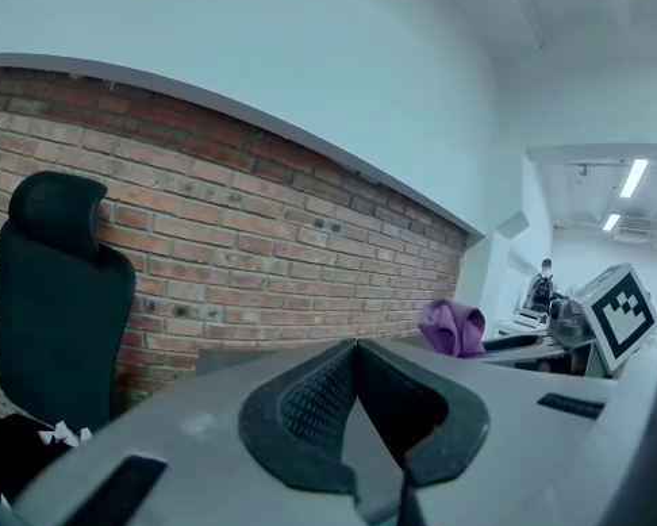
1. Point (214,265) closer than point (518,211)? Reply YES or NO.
YES
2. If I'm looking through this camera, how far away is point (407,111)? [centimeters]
Maybe 62.3 cm.
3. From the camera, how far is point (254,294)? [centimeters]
I'd estimate 64.6 cm.
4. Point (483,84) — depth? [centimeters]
Point (483,84) sits about 89.2 cm away.
